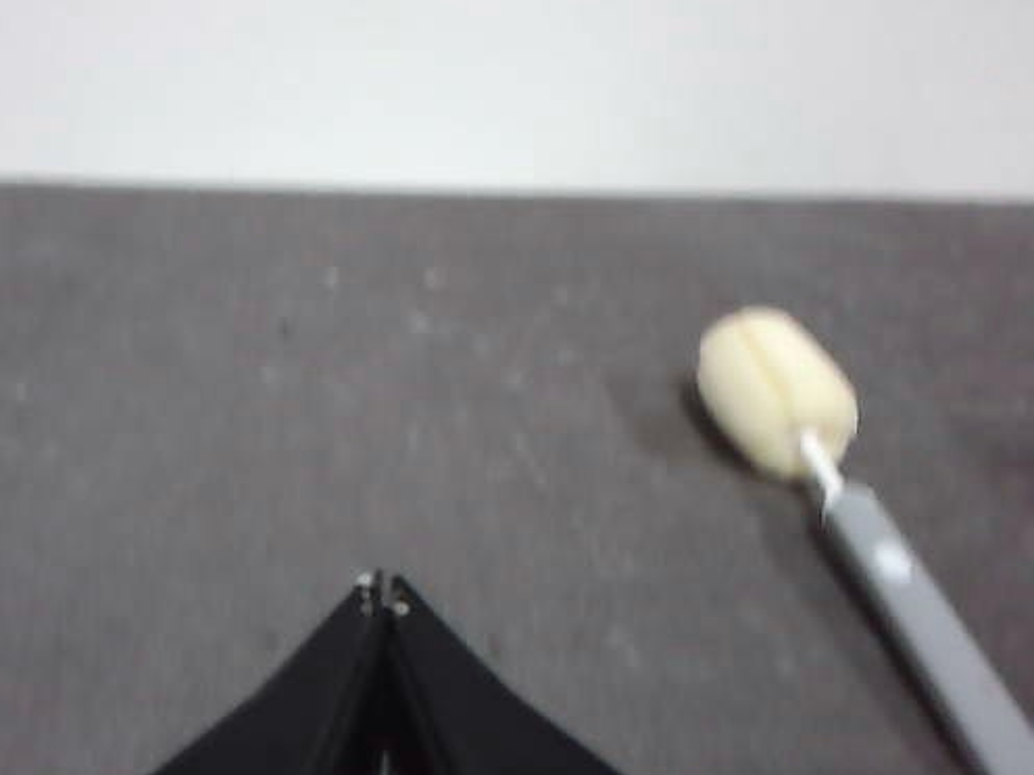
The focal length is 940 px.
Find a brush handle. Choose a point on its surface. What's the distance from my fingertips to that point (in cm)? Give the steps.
Where the fingertips would meet: at (390, 645), depth: about 12.3 cm
Brush handle: at (985, 719), depth: about 27.1 cm
Forward = object depth - fingertip depth = 27.1 - 12.3 = 14.8 cm
Right of the fingertips: about 17.1 cm
Down from the fingertips: about 5.7 cm
Total distance = sqrt(forward^2 + right^2 + down^2) = sqrt(14.8^2 + 17.1^2 + 5.7^2) = 23.3 cm
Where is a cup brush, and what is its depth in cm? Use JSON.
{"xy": [776, 394], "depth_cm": 38.5}
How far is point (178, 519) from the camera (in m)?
0.35
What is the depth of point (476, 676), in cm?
10.0
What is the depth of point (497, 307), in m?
0.54
